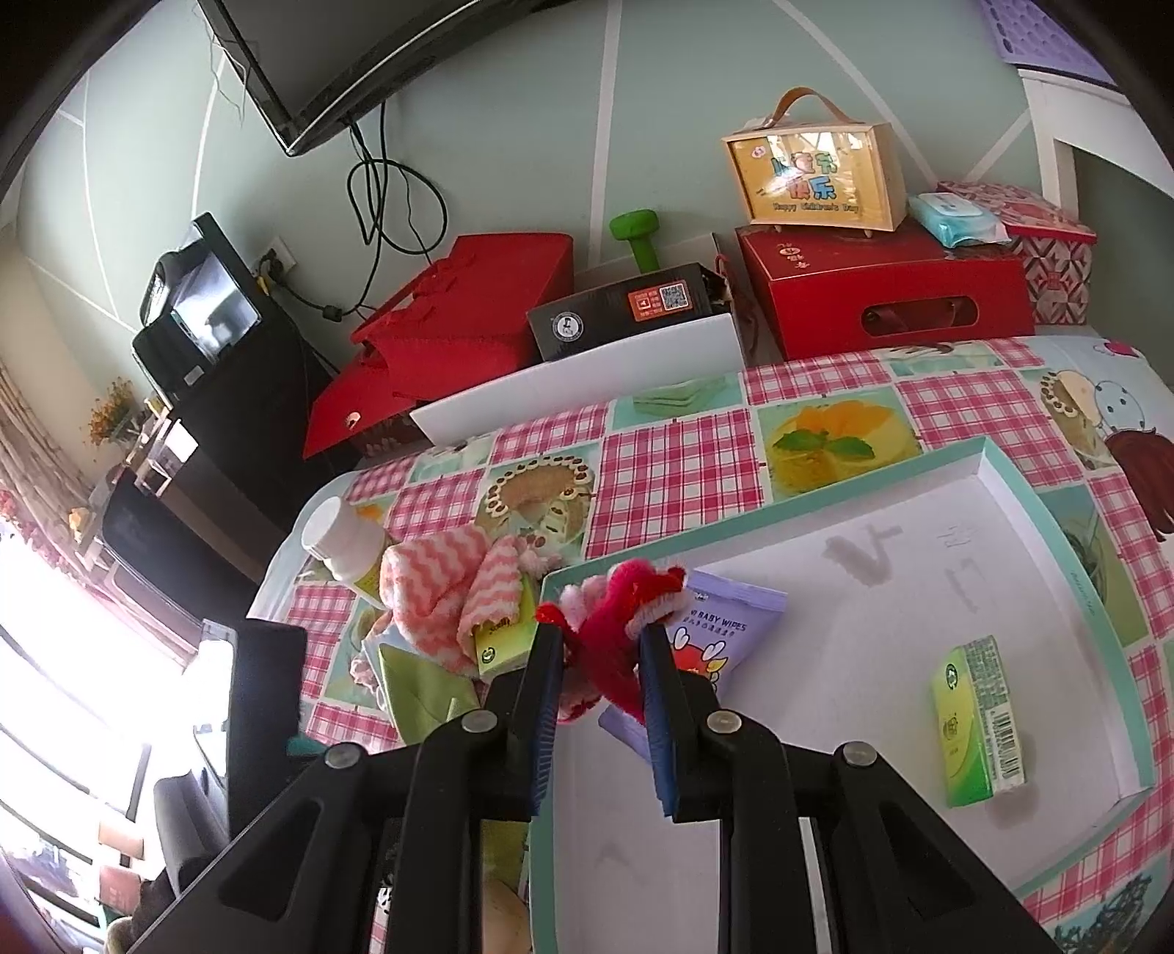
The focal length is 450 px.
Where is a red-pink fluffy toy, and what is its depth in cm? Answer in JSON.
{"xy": [637, 597], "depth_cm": 11.7}
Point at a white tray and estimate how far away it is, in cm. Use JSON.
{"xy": [899, 564], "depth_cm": 20.2}
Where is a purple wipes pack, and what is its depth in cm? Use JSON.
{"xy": [727, 621], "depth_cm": 21.0}
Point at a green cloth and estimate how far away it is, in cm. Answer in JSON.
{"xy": [425, 693], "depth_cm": 25.1}
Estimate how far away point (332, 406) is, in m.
0.652
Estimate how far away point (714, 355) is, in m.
0.403
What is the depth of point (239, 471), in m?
0.590
